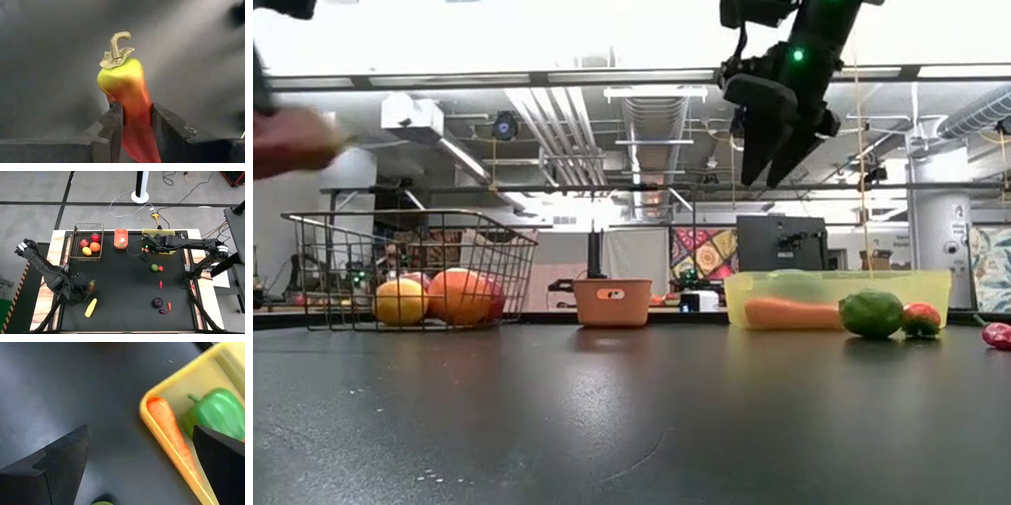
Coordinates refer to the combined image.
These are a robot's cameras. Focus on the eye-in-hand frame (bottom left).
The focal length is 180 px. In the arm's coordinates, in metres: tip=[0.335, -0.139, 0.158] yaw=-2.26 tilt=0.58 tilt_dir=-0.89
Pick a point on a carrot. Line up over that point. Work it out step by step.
Carrot: at (169, 430)
Going straight down, the gripper lands at: (122, 437)
Error right in the image: about 0.061 m
Error up in the image: about 0.010 m
Image right, in the arm's axes = (cos(yaw), sin(yaw)) = (cos(-2.26), sin(-2.26)) = (-0.636, -0.772)
Image up, in the arm's axes = (-sin(yaw), cos(yaw)) = (0.772, -0.636)
Move = error right * image right + error up * image up = 0.061 * (-0.636, -0.772) + 0.010 * (0.772, -0.636) = (-0.031, -0.053) m
New position = tip + move = (0.335, -0.139) + (-0.031, -0.053) = (0.304, -0.192) m
Length of the move = sqrt((-0.031)^2 + (-0.053)^2) = 0.061 m
Lined up already (within 0.02 m)? 0.061 >= 0.02, so no
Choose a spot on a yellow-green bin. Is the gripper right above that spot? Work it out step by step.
Yellow-green bin: at (230, 346)
Going straight down, the gripper lands at: (122, 437)
Error right in the image: about 0.159 m
Error up in the image: about 0.135 m
Image right, in the arm's axes = (cos(yaw), sin(yaw)) = (cos(-2.26), sin(-2.26)) = (-0.636, -0.772)
Image up, in the arm's axes = (-sin(yaw), cos(yaw)) = (0.772, -0.636)
Move = error right * image right + error up * image up = 0.159 * (-0.636, -0.772) + 0.135 * (0.772, -0.636) = (0.003, -0.209) m
New position = tip + move = (0.335, -0.139) + (0.003, -0.209) = (0.338, -0.348) m
Length of the move = sqrt(0.003^2 + (-0.209)^2) = 0.209 m
Lined up (within 0.02 m)? 0.209 >= 0.02, so no
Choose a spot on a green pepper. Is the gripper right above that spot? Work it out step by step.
Green pepper: at (219, 413)
Going straight down, the gripper lands at: (122, 437)
Error right in the image: about 0.116 m
Error up in the image: about 0.029 m
Image right, in the arm's axes = (cos(yaw), sin(yaw)) = (cos(-2.26), sin(-2.26)) = (-0.636, -0.772)
Image up, in the arm's axes = (-sin(yaw), cos(yaw)) = (0.772, -0.636)
Move = error right * image right + error up * image up = 0.116 * (-0.636, -0.772) + 0.029 * (0.772, -0.636) = (-0.051, -0.108) m
New position = tip + move = (0.335, -0.139) + (-0.051, -0.108) = (0.284, -0.247) m
Length of the move = sqrt((-0.051)^2 + (-0.108)^2) = 0.119 m
Lined up (within 0.02 m)? 0.119 >= 0.02, so no
